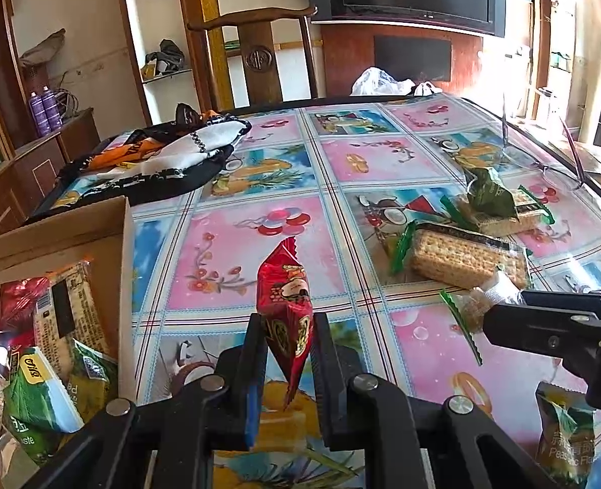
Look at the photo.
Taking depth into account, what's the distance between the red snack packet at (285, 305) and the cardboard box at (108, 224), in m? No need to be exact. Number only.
0.25
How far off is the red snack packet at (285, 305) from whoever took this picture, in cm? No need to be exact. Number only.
10
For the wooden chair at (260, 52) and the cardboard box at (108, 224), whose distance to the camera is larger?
wooden chair
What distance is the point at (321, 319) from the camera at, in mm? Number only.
113
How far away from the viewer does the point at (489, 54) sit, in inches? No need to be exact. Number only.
57
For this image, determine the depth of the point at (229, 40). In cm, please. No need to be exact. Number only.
124
